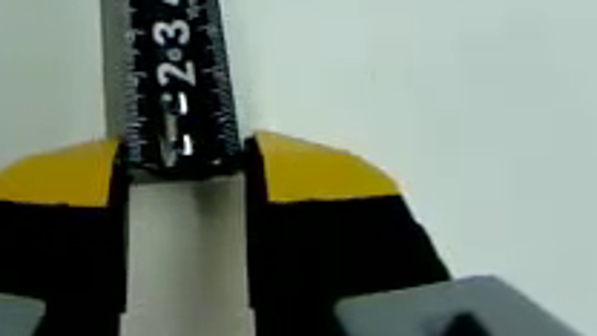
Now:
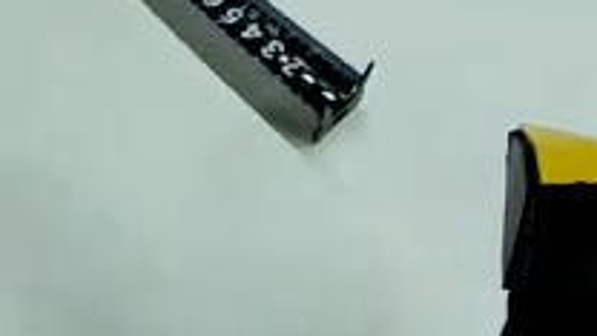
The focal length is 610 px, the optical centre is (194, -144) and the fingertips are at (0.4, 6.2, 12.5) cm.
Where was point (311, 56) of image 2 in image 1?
[205, 70]
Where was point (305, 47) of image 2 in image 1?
[208, 56]
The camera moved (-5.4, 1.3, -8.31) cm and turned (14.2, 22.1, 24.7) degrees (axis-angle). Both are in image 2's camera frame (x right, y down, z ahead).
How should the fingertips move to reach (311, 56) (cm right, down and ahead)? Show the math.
In image 1: (205, 70)
Lens distortion: small
Without the rotation = (205, 70) rotated by (-14.2, -22.1, -24.7) degrees = (96, 296)
Parallax in y = 296 - 56 = 240 px
Pixels from centre = 296 - (-144) = 440 px
Depth = (focal length · move down - pixels from centre · move ahead) / parallax = (610 · 1.3 - 440 · (-8.31)) / 240 = (793 - (-3656.4)) / 240 = 4449.4 / 240 = 18.5 cm
Right of the camera ≈ 3.7 cm
Down from the camera ≈ 6.4 cm
From the fingertips = (right, down, depth) - fingertips = (3.7, 6.4, 18.5) - (0.4, 6.2, 12.5) = (3.3, 0.2, 6.0) cm
Between the fingers? no
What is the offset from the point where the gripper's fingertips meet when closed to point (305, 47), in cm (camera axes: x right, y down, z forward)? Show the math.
In image 1: (208, 56)
Lens distortion: small
Without the rotation = (208, 56) rotated by (-14.2, -22.1, -24.7) degrees = (93, 277)
Parallax in y = 277 - 47 = 230 px
Pixels from centre = 277 - (-144) = 421 px
Depth = (focal length · move down - pixels from centre · move ahead) / parallax = (610 · 1.3 - 421 · (-8.31)) / 230 = (793 - (-3498.51)) / 230 = 4291.51 / 230 = 18.7 cm
Right of the camera ≈ 3.6 cm
Down from the camera ≈ 6.1 cm
From the fingertips = (right, down, depth) - fingertips = (3.6, 6.1, 18.7) - (0.4, 6.2, 12.5) = (3.2, -0.1, 6.2) cm
Between the fingers? no
